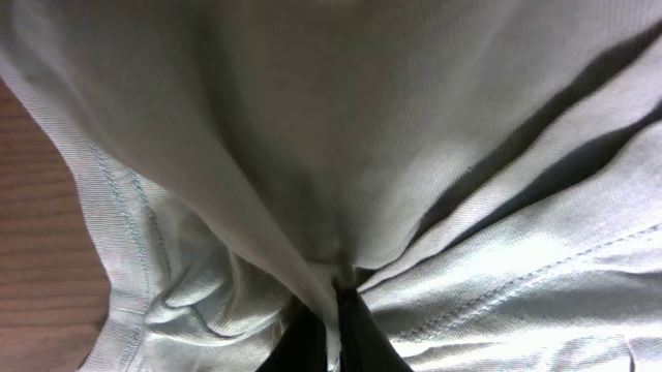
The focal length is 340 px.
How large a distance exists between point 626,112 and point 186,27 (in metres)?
0.093

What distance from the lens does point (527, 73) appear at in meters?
0.069

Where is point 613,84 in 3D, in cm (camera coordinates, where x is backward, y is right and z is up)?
(-6.8, 5.8, 2.1)

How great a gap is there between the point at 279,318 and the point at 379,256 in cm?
3.8

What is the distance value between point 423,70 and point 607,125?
0.144ft

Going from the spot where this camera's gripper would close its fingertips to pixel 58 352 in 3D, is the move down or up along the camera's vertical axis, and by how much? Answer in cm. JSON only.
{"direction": "down", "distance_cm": 3.8}

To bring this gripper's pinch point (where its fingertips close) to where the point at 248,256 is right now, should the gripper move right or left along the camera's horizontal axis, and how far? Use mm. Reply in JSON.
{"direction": "left", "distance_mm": 22}

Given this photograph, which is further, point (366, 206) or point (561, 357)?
point (561, 357)

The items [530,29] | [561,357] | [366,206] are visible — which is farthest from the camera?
[561,357]

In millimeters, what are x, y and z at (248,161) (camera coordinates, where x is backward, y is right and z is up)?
(-83, -21, 6)

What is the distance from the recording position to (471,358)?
11.0 cm

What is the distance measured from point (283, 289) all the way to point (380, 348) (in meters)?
0.045

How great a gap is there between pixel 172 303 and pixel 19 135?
62mm

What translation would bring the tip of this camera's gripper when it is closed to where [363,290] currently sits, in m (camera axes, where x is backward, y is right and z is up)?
(-0.006, 0.010, 0.002)

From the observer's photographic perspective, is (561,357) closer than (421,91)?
No

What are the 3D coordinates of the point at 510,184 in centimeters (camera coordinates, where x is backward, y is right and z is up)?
(-8.2, 4.4, 0.0)

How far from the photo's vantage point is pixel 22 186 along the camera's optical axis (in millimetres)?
92

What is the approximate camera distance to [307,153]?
0.263 feet

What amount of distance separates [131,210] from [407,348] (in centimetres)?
9.3

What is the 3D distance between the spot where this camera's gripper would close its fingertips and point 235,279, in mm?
30

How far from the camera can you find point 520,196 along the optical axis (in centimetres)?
8.4

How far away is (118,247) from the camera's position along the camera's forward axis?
0.321 feet

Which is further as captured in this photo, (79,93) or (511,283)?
(511,283)

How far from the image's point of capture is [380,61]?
67mm

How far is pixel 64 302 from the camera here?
0.122 m

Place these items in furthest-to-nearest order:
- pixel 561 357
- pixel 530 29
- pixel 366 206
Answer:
1. pixel 561 357
2. pixel 366 206
3. pixel 530 29

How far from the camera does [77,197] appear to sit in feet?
0.307
